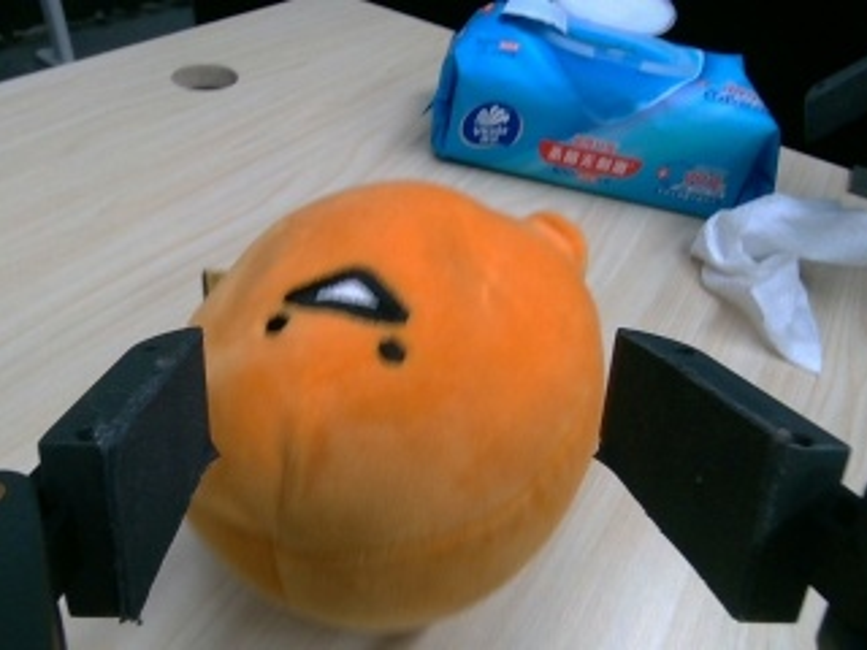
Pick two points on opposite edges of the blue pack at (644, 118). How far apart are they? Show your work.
Physical span ~ 19.3 cm
Edges: (442, 72), (775, 149)
Span in the image = sqrt((775 - 442)**2 + (149 - 72)**2) = 342 px
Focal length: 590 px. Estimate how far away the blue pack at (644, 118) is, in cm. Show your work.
Distance = focal length * physical span / span in the image = 590 * 19.3 / 342 = 33.3 cm
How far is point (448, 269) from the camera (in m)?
0.139
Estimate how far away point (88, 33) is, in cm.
208.7
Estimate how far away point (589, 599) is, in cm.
19.4
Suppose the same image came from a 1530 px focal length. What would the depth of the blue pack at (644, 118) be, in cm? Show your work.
Distance = focal length * physical span / span in the image = 1530 * 19.3 / 342 = 86.3 cm
